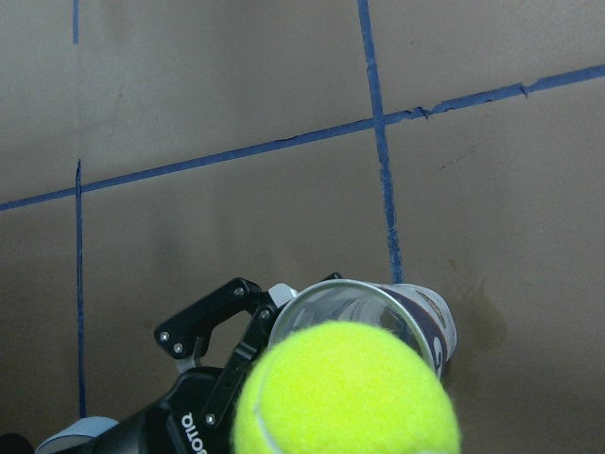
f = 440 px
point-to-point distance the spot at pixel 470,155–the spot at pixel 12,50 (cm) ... 66.8
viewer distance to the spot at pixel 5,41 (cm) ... 65.7
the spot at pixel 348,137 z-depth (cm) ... 43.1
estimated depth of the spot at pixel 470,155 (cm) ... 38.5
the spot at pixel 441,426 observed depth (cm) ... 13.2
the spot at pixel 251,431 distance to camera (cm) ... 12.5
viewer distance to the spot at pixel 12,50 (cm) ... 64.8
